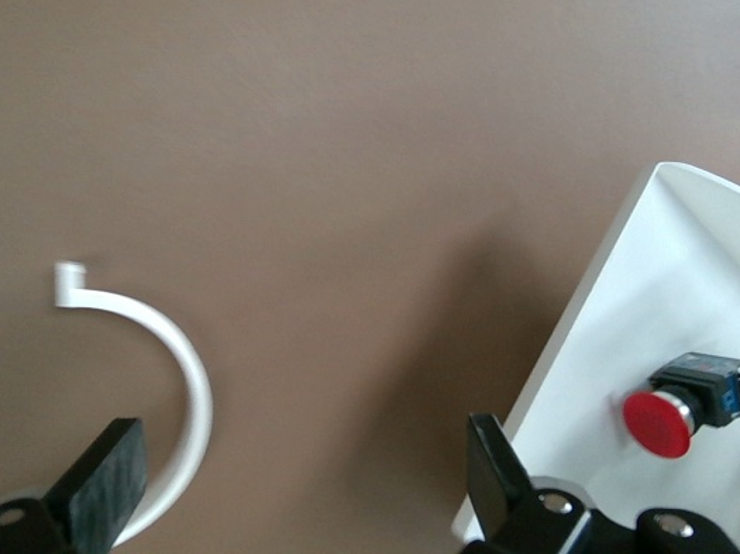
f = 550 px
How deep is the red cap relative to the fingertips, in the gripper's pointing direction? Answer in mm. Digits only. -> 143
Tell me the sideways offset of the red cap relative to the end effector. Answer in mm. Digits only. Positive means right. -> 191
